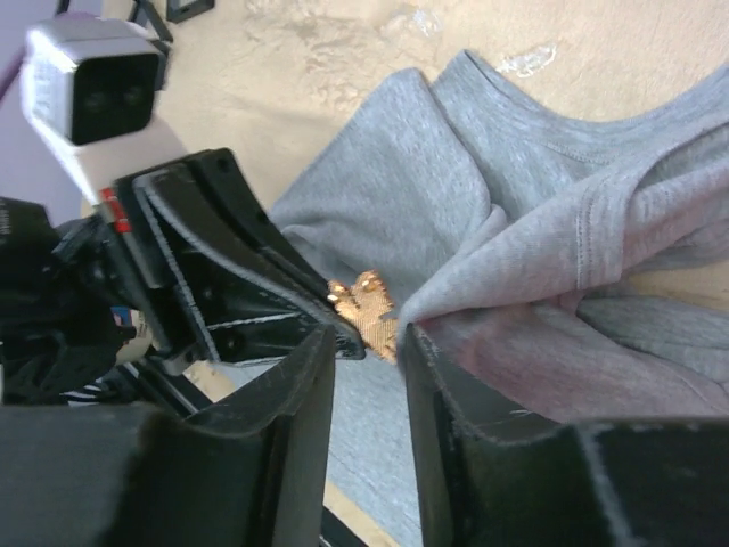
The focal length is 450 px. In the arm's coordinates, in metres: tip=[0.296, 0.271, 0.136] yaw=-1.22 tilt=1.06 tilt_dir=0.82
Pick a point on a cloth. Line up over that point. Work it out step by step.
Cloth: pixel (474, 256)
Where the gripper would land: (506, 317)
Gap right in the image: about 0.022 m (measured in the arm's xy plane; from this camera angle, the point appears left of the landing spot)
Gap up in the image: about 0.027 m
Image right, in the arm's axes = (cos(yaw), sin(yaw)) = (cos(-1.22), sin(-1.22)) = (0.344, -0.939)
Image up, in the arm's axes = (-sin(yaw), cos(yaw)) = (0.939, 0.344)
Move = gap right * image right + gap up * image up = 0.022 * (0.344, -0.939) + 0.027 * (0.939, 0.344) = (0.033, -0.011) m
Goal = tip + move = (0.296, 0.271) + (0.033, -0.011) = (0.329, 0.260) m
Distance to move = sqrt(0.033^2 + (-0.011)^2) = 0.035 m
Already lined up (within 0.02 m)? 0.035 >= 0.02, so no
